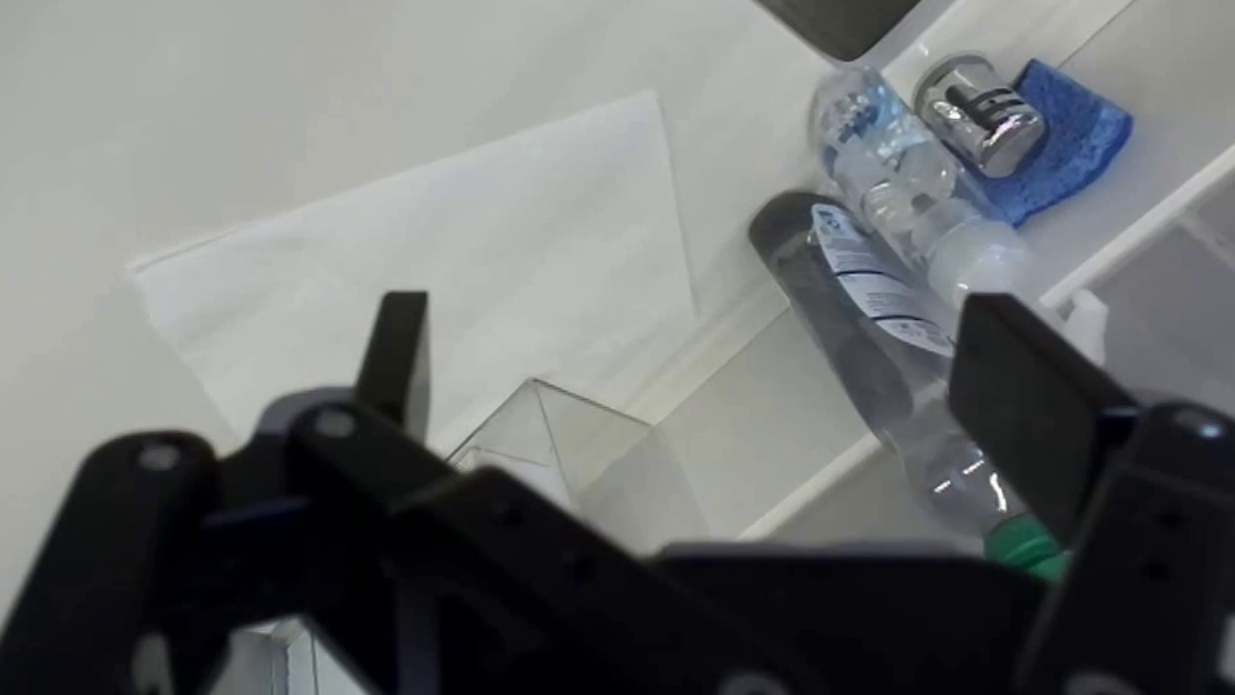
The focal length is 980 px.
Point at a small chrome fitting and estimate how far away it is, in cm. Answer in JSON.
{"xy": [979, 115], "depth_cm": 49.5}
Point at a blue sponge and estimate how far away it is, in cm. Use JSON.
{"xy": [1086, 127], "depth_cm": 49.0}
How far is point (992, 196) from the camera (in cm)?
52.2
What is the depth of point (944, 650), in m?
0.08
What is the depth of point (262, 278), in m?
0.51
